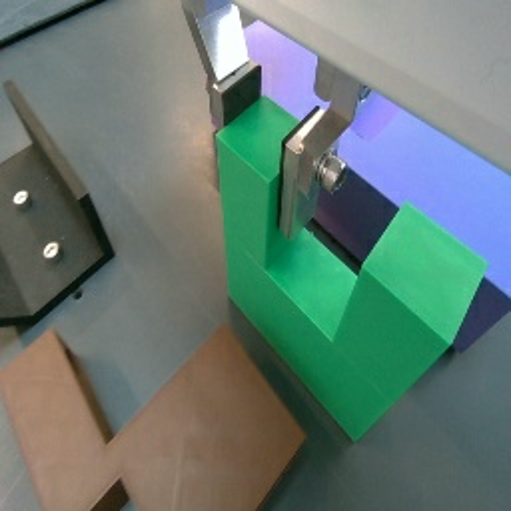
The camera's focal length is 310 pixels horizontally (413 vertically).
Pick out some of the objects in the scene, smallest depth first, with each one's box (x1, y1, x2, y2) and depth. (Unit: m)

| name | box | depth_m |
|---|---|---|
| brown block | [0, 327, 303, 511] | 0.143 |
| black metal bracket | [0, 82, 114, 325] | 0.222 |

